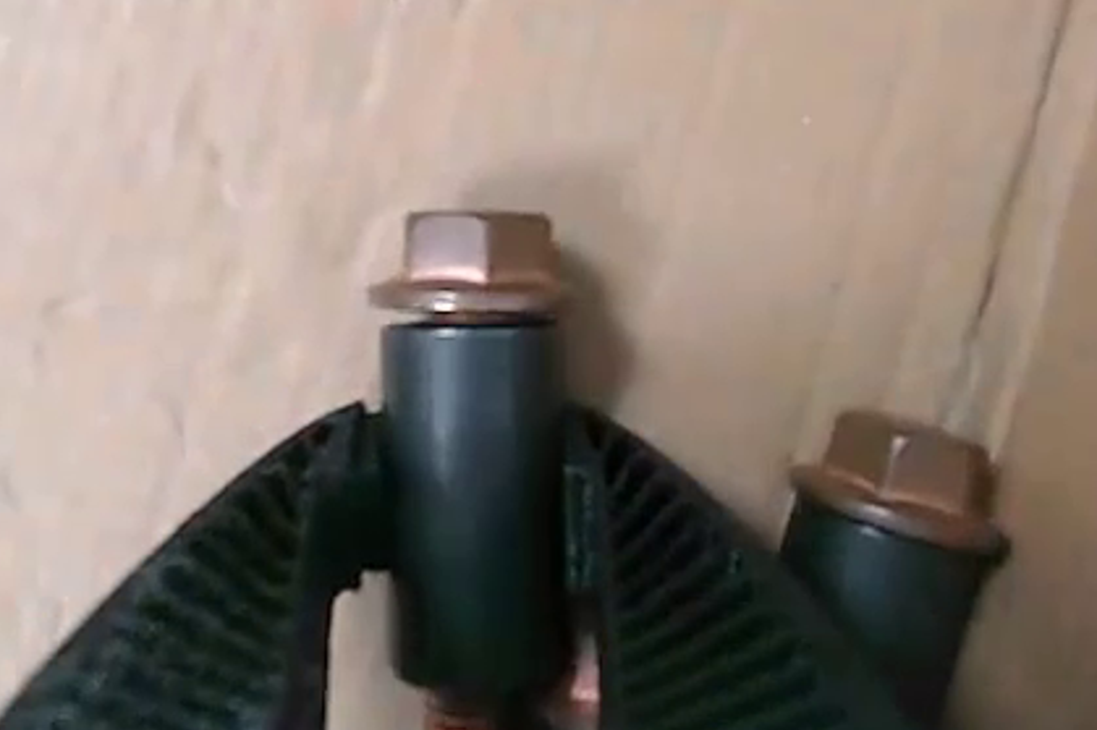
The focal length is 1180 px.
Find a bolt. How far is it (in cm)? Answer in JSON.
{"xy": [901, 474], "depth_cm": 11.4}
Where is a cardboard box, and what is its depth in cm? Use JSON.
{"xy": [922, 79], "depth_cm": 12.7}
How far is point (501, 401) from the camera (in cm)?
11.1
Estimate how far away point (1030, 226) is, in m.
0.13
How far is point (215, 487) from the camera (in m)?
0.13
